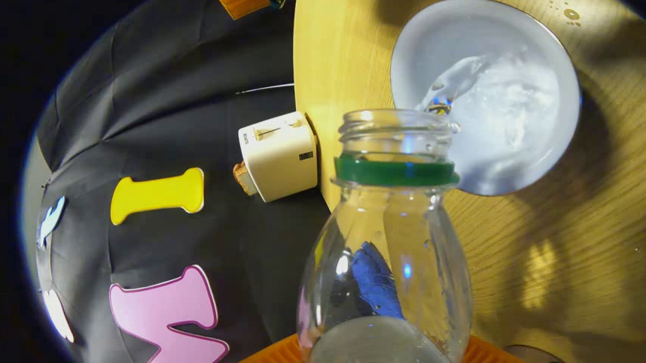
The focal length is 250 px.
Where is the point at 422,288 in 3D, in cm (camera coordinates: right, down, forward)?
(2.7, 3.4, 5.7)

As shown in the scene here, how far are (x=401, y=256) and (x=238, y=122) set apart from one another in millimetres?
775

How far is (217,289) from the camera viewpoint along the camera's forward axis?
37.1cm

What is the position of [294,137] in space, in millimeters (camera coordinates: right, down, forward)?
(-54, -92, 439)

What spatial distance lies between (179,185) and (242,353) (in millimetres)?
458

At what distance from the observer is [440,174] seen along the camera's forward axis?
63 mm

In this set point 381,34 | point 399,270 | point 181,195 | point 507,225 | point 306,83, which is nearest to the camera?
point 399,270

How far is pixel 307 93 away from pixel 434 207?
0.441 m

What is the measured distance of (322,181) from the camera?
53.6 centimetres

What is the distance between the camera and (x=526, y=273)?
0.338 feet

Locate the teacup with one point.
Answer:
(486, 96)

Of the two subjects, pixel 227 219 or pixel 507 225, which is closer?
pixel 507 225

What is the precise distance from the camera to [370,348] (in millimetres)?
56

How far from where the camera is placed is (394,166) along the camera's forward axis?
0.214 ft

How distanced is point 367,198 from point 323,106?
340mm

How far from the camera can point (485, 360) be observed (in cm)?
5.3

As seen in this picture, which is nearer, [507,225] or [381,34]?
[507,225]

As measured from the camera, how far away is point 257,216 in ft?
1.675
